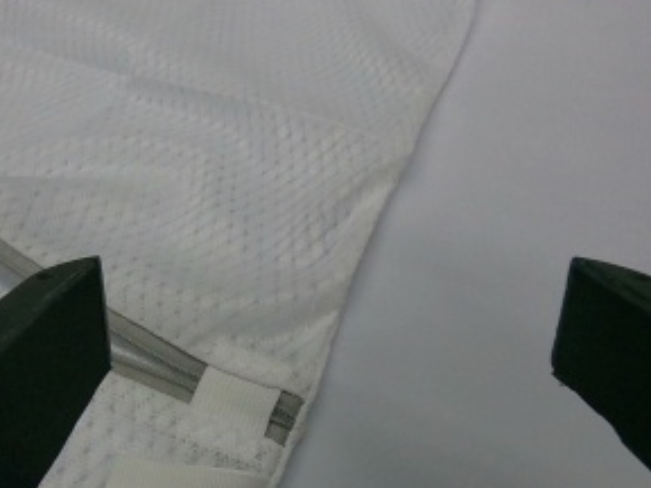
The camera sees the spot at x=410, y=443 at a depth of 14 cm.
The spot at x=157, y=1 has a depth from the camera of 29 cm.
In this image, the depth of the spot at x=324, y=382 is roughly 15 cm.
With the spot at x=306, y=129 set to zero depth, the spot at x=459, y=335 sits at -6 cm.
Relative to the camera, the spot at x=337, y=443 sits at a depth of 14 cm.
